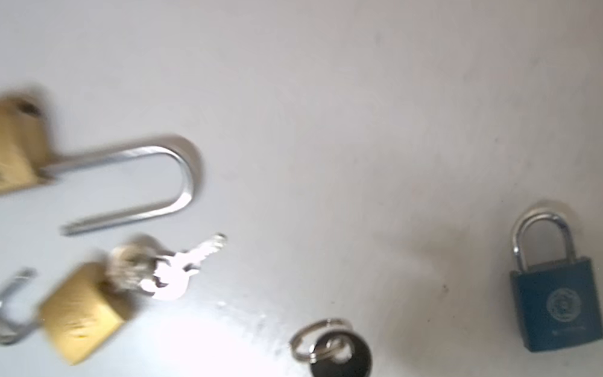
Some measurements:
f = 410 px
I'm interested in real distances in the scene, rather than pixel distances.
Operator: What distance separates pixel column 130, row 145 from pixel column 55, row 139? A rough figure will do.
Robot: Approximately 3 centimetres.
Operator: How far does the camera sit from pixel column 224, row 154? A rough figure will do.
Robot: Somewhere near 15 centimetres.
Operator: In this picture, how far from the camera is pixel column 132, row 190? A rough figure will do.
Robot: Close to 16 centimetres.
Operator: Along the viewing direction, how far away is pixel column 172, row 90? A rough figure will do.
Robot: Maybe 16 centimetres.
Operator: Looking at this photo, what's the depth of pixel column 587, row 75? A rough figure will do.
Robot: Approximately 13 centimetres.
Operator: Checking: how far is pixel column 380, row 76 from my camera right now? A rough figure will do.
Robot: Maybe 14 centimetres.
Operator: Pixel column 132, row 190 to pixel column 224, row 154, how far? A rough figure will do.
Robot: ~4 centimetres
